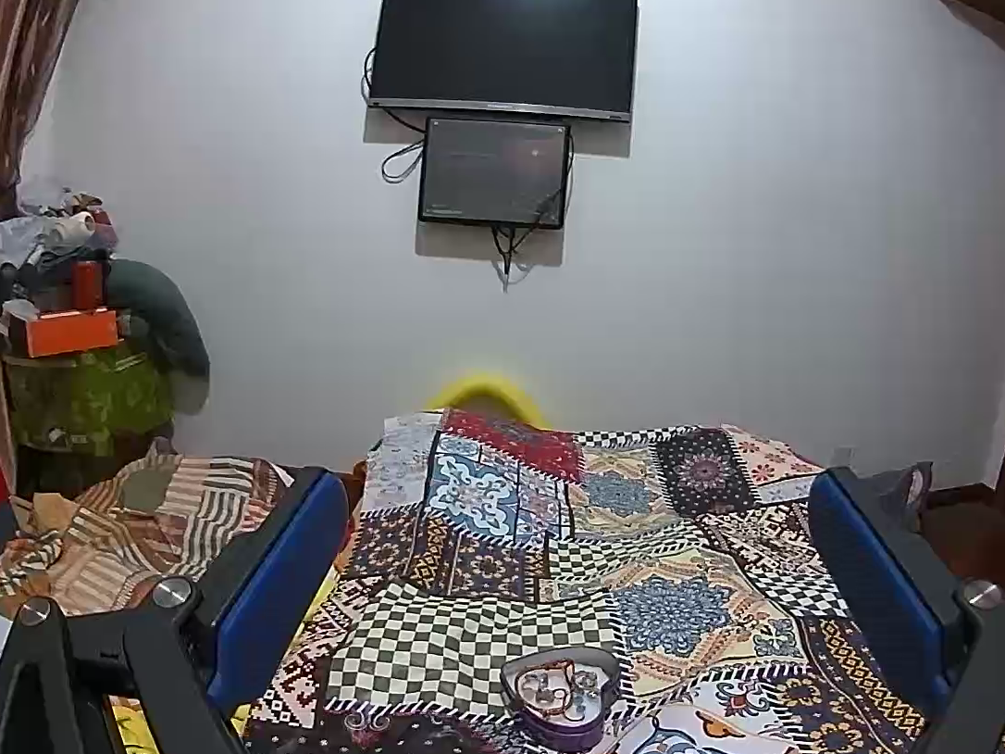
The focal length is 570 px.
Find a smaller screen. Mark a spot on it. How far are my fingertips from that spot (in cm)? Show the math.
Where the fingertips would meet: at (577, 461), depth ≈ 13.1 cm
Smaller screen: at (496, 170), depth ≈ 147.1 cm
Ahead = object depth − fingertip depth = 147.1 − 13.1 = 134.0 cm
Right of the fingertips ≈ -21.6 cm
Down from the fingertips ≈ -41.1 cm
Total distance = √(ahead² + right² + down²) = √(134.0² + (-21.6)² + (-41.1)²) = 141.8 cm
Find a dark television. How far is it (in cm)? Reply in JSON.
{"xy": [505, 41], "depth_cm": 142.3}
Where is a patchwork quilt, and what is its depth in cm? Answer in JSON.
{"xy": [651, 596], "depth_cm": 54.2}
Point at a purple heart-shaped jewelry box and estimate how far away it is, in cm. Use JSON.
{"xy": [561, 696], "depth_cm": 38.2}
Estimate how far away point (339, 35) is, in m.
1.425
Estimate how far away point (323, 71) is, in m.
1.436
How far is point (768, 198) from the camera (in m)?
1.636
